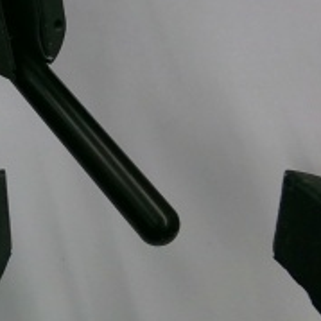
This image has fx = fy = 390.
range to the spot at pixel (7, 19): 0.12 m.
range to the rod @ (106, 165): 0.11 m.
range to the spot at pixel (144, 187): 0.11 m.
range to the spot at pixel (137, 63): 0.25 m.
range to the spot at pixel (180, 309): 0.21 m.
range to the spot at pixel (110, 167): 0.11 m.
